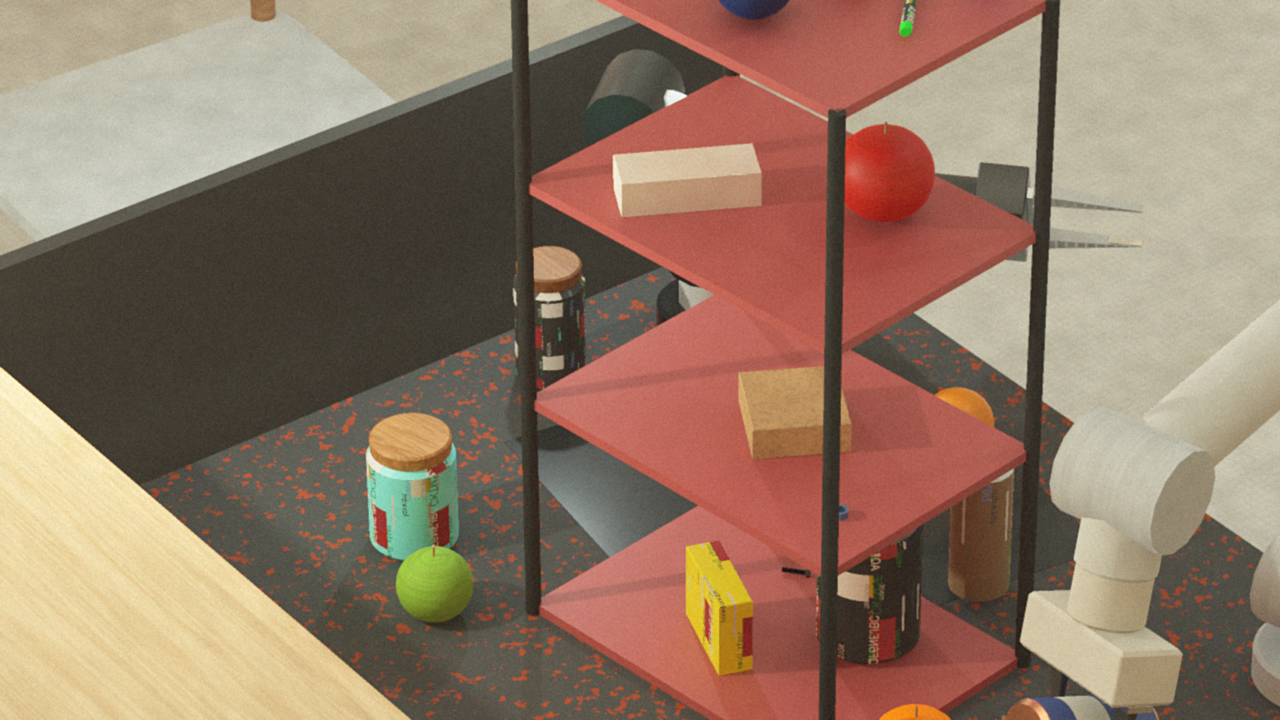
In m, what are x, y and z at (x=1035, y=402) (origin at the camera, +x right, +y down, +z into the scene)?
(0.325, 0.035, 4.166)

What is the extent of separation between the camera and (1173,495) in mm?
3892

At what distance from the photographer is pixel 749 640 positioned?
4288mm

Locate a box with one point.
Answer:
(719, 608)

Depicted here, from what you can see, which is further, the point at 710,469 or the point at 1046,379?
the point at 1046,379

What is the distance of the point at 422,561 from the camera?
435.4 centimetres

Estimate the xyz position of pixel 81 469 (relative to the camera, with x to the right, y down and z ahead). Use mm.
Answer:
(-441, 87, 4011)

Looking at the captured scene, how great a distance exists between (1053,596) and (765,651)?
1.298ft

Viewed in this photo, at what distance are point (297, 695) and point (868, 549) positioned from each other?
521 mm

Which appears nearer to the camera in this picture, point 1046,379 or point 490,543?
point 490,543

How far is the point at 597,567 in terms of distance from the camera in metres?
4.43

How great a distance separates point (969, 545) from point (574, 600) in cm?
34.4

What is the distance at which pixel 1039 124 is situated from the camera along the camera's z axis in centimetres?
402.0

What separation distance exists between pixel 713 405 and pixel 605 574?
24.0 cm

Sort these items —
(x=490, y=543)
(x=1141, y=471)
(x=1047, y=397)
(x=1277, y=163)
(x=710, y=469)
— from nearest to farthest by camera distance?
1. (x=1141, y=471)
2. (x=710, y=469)
3. (x=490, y=543)
4. (x=1047, y=397)
5. (x=1277, y=163)

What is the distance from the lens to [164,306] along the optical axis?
4599 millimetres

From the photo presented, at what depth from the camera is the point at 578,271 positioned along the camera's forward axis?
181.81 inches

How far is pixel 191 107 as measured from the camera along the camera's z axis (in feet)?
17.86
